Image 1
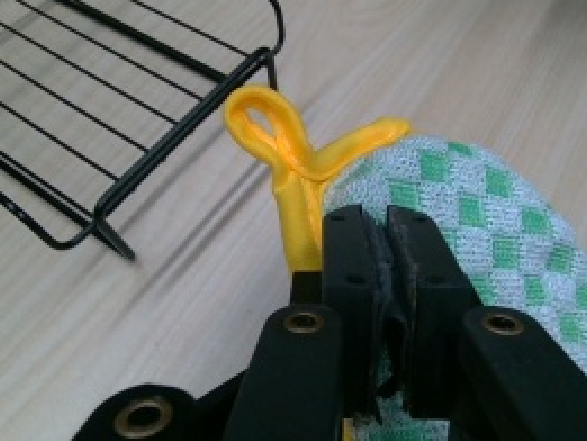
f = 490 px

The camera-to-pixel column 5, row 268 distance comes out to 230 mm.
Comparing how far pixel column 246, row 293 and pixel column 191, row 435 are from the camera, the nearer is pixel column 191, row 435.
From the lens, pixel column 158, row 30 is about 305 mm away.
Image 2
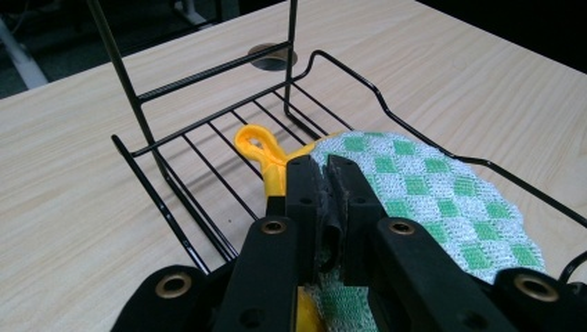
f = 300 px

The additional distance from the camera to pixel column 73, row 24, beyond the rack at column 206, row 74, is 1345 mm.
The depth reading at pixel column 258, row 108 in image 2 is 248 mm.
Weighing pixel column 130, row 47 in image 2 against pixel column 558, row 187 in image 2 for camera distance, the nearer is pixel column 558, row 187 in image 2.
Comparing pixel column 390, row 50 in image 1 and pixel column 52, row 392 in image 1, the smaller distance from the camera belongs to pixel column 52, row 392 in image 1.
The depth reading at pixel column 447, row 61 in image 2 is 316 mm.
